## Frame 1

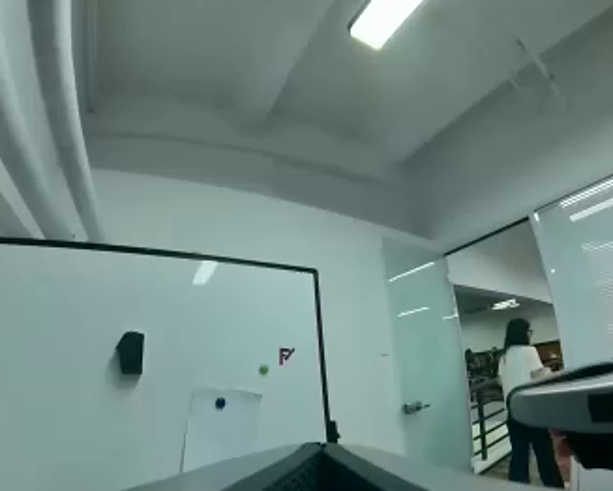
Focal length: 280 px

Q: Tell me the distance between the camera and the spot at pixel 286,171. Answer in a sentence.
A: The spot at pixel 286,171 sits about 2.43 m away.
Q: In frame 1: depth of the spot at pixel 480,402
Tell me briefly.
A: Estimated at 2.28 m.
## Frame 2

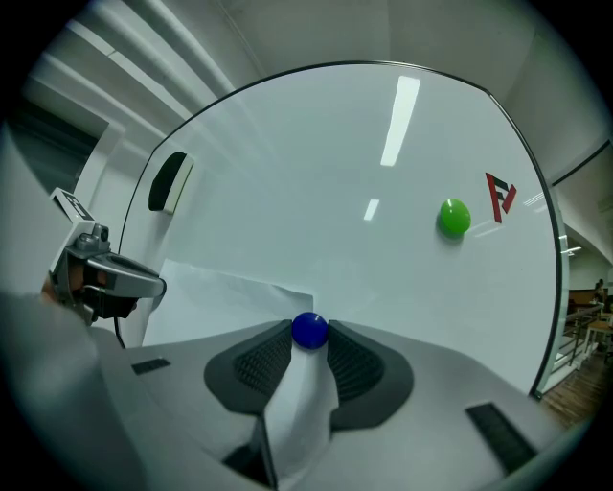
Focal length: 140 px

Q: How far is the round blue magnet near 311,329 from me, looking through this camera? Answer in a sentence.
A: That's 0.11 m.
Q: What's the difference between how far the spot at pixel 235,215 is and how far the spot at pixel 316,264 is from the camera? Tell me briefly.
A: 0.03 m behind.
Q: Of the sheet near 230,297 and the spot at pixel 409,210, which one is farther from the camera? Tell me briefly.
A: Farther: the sheet near 230,297
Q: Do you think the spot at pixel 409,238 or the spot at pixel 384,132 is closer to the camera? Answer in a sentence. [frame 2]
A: I'd say the spot at pixel 409,238.
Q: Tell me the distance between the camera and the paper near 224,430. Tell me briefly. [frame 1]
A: Close to 0.70 m.
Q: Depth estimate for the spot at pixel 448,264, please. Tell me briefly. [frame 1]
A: 2.98 m from the camera.
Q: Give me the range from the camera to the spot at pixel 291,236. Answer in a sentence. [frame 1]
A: I'd say 2.07 m.
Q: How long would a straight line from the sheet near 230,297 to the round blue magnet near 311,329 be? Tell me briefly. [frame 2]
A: Somewhere around 0.09 m.
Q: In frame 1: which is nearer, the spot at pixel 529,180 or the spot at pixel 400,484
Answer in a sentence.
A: The spot at pixel 400,484 is in front.
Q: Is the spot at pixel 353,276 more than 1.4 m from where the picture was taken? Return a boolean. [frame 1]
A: True
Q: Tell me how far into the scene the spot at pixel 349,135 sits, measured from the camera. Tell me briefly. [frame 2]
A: 0.13 m from the camera.
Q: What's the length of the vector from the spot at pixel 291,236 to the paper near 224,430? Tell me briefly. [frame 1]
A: Around 1.50 m, point to point.
